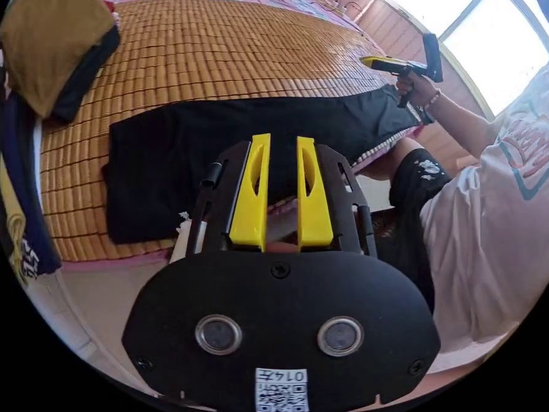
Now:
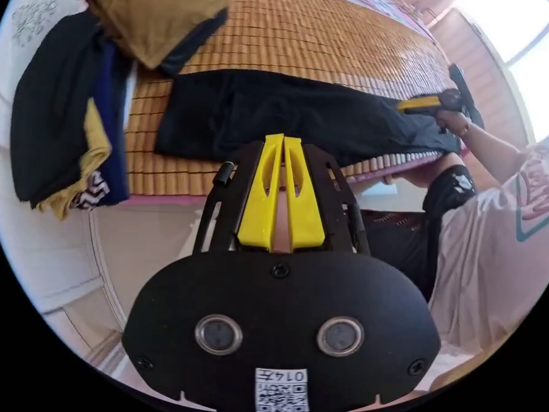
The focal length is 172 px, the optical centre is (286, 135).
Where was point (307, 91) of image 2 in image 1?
[213, 109]
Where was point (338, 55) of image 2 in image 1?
[253, 60]
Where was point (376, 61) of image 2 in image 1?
[300, 60]
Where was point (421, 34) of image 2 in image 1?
[347, 27]
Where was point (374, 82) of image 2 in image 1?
[300, 83]
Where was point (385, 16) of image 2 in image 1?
[307, 15]
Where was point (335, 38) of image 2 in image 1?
[249, 43]
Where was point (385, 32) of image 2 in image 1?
[308, 29]
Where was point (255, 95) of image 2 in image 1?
[148, 128]
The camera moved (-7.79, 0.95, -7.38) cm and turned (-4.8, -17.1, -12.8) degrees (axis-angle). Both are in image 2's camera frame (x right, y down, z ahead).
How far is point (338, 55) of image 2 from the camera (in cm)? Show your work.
Match in image 1: (253, 60)
Lens distortion: too large to triangulate
Depth ≈ 52.5 cm
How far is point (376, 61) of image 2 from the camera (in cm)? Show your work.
Match in image 1: (300, 60)
Lens distortion: too large to triangulate
Depth ≈ 58.6 cm
